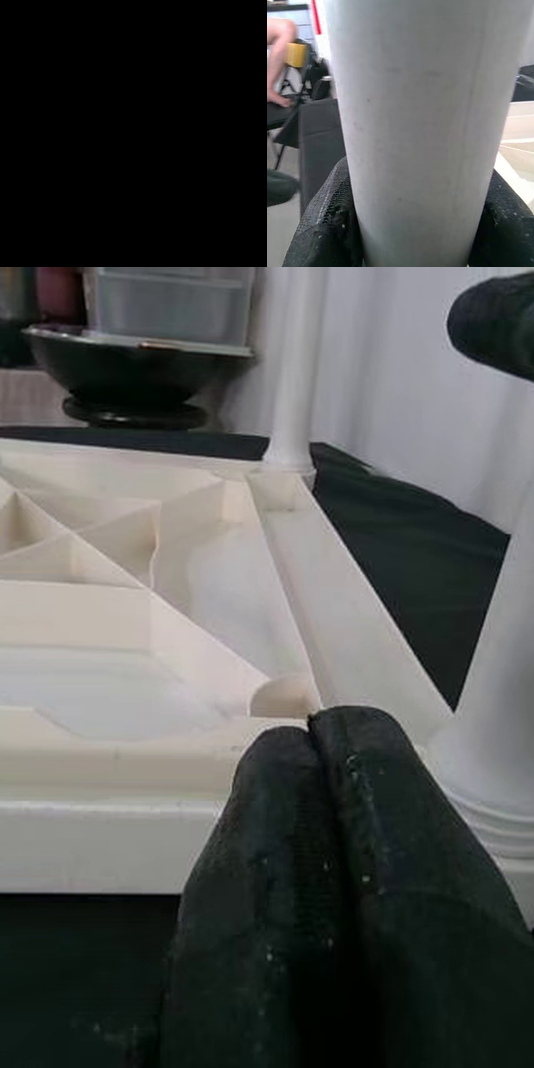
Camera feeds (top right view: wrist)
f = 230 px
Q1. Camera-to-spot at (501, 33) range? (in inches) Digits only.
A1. 1.7

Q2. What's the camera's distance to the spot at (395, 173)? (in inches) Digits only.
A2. 2.1

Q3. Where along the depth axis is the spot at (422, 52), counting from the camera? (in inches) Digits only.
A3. 1.6

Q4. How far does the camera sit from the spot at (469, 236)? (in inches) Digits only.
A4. 2.4

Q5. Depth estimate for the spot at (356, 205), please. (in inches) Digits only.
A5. 2.4

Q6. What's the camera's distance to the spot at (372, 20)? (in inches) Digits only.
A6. 1.6

